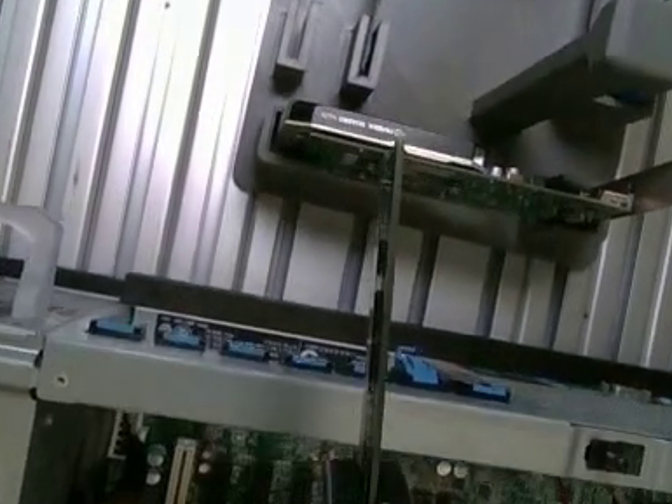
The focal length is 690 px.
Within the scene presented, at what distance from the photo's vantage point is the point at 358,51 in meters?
0.350

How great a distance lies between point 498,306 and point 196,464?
0.186 meters

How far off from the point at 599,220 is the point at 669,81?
95 mm

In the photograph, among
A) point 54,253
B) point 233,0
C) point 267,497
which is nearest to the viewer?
point 54,253

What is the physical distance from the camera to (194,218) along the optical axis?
0.360m

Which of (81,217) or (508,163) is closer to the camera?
(81,217)

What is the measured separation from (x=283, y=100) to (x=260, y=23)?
4.5cm

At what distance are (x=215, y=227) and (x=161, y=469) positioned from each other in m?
0.126

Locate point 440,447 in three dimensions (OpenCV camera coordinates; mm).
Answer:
(31, 58, 204)

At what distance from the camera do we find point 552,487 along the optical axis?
37.2cm

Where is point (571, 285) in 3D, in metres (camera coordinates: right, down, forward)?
(0.135, 0.019, 0.399)

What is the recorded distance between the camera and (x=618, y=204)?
0.310 metres

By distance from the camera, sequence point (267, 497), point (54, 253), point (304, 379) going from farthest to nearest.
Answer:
point (267, 497) > point (54, 253) > point (304, 379)

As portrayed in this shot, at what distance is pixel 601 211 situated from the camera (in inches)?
12.59

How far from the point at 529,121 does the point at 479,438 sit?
200 mm

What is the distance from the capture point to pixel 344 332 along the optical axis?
1.173ft

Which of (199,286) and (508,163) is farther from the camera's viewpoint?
(508,163)

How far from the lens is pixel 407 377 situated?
0.757 ft

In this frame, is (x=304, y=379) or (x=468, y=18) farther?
(x=468, y=18)

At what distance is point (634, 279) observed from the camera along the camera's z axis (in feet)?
1.331

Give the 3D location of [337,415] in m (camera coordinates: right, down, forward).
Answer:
(0.000, 0.048, 0.198)

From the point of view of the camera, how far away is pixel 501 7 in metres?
0.383

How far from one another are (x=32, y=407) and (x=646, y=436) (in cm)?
18.6
